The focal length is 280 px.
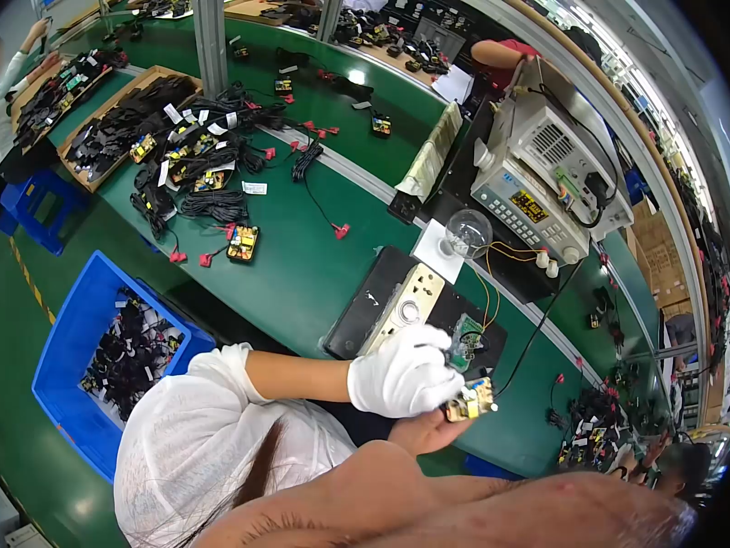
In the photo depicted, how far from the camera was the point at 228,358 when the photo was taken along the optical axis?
0.328 m

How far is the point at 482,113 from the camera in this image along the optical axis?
0.542 metres

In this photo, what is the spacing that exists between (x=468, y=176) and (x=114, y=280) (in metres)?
1.013

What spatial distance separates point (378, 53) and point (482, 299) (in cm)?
79.3

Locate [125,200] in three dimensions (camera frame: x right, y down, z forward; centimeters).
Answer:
(-42.5, -14.0, 35.6)

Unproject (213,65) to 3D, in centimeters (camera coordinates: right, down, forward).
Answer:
(-27.2, -40.3, 36.4)

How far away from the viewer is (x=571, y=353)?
1.815 feet

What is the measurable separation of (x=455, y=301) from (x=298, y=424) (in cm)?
30.9

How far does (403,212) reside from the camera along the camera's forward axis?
0.488 m

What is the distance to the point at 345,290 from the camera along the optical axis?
42.9 centimetres

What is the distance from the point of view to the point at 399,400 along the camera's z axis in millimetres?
232

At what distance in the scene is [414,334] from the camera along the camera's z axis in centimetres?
26.1

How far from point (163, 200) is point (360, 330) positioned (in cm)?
37.5

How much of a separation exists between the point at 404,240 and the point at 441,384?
0.296m

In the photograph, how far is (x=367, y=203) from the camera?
48.2 centimetres

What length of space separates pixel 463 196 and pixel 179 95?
62.6 centimetres

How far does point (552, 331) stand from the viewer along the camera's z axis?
552 mm

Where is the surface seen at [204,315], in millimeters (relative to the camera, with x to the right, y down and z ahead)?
(-750, 193, 1157)
